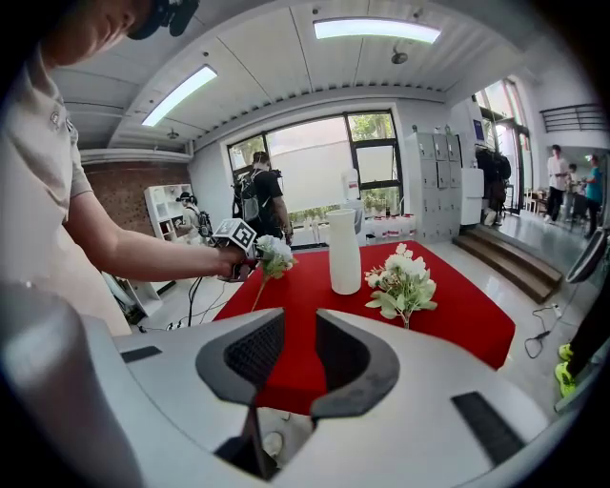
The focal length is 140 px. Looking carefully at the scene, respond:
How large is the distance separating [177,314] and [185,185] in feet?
8.63

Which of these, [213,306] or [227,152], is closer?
[213,306]

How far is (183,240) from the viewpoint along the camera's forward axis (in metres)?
2.31

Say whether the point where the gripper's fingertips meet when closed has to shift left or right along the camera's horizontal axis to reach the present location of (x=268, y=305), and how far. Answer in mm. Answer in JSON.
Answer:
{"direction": "left", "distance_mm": 98}

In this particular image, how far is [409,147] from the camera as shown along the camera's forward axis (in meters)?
1.85

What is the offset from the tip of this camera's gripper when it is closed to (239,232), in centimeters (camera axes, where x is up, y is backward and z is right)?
(7.4, -24.5, -15.3)

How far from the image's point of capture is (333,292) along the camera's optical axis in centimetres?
42.7

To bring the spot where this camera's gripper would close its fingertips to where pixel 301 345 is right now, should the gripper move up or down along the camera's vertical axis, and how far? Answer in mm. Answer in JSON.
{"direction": "down", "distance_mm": 175}

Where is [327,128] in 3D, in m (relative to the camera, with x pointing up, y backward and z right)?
(2.219, -2.423, 0.494)

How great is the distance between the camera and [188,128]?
1.92 metres

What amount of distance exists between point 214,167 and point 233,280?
3428 millimetres

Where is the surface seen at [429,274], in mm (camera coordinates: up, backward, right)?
(-81, -274, 302)

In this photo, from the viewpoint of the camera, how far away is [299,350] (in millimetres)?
262

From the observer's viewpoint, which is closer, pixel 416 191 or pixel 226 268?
pixel 226 268

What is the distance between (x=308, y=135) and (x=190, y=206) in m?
2.61

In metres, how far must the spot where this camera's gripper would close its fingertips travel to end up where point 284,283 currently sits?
0.43

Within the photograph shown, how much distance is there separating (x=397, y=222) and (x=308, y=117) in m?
2.61

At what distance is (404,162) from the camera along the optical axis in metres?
2.17

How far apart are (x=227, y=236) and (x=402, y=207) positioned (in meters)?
3.23

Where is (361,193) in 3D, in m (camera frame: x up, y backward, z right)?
(0.950, -2.777, 1.218)

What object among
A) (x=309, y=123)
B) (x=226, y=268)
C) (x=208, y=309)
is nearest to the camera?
(x=226, y=268)

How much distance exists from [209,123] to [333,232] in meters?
3.42

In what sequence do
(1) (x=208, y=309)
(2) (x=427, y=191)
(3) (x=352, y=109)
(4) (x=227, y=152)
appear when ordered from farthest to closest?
(4) (x=227, y=152)
(3) (x=352, y=109)
(2) (x=427, y=191)
(1) (x=208, y=309)

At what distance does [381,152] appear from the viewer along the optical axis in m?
2.41

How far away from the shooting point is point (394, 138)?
219.4 centimetres

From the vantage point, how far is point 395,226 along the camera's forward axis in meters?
2.28
